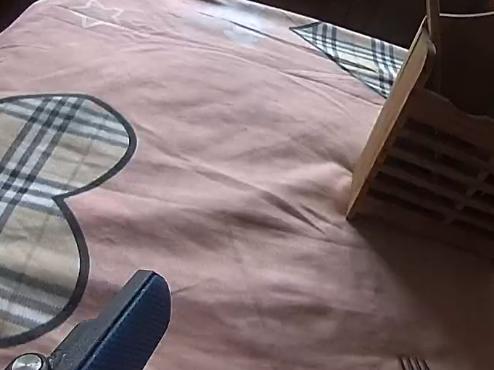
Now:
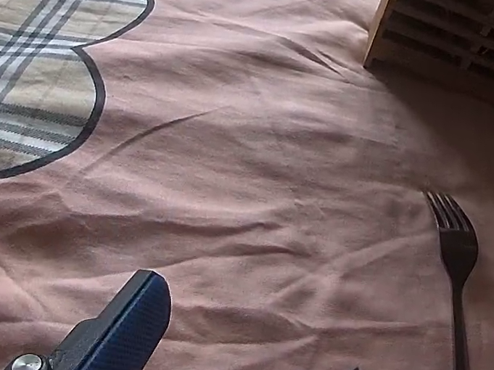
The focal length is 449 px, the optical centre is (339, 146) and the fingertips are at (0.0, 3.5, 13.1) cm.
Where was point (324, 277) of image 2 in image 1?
out of view
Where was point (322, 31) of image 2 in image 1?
[306, 180]
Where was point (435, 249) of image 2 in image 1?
out of view
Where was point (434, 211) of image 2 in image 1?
out of view
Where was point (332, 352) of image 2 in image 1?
out of view
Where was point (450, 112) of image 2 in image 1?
[431, 268]
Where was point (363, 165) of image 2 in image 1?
[342, 338]
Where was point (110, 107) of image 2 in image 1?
[95, 276]
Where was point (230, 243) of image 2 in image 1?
out of view
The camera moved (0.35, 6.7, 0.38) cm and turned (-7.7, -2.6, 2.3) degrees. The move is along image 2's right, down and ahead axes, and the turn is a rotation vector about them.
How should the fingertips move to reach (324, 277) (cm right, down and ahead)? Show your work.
Same point in image 1: out of view, so can't triangulate
Depth by eye ≈ 19.5 cm
Right of the camera ≈ -0.7 cm
Down from the camera ≈ 5.9 cm
Offset = (right, down, depth) - fingertips = (-0.7, 5.9, 19.5) - (0.0, 3.5, 13.1) = (-0.7, 2.4, 6.4) cm
Would closing now pinch that exact spot? no
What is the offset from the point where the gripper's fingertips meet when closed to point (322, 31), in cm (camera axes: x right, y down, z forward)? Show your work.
Same point in image 1: (306, 180)
Lens distortion: small
With the camera's turn undone = (306, 180) rotated by (7.7, 2.6, -2.3) degrees = (327, 120)
Shift in y = 120 - 31 = 89 px
Pixels from centre = 120 - 146 = -26 px
Depth = (focal length × move down - pixels from centre × move ahead) / shift = (449 × 6.7 - (-26) × 0.38) / 89 = (3008.3 - (-9.88)) / 89 = 3018.18 / 89 = 33.9 cm
Right of the camera = (x - centre x) × depth / focal length = (322 - 339) × 33.9 / 449 = -1.3 cm
Down from the camera = (y - centre y) × depth / focal length = (31 - 146) × 33.9 / 449 = -8.7 cm
Offset = (right, down, depth) - fingertips = (-1.3, -8.7, 33.9) - (0.0, 3.5, 13.1) = (-1.3, -12.2, 20.8) cm
Would closing now pinch that exact spot? no
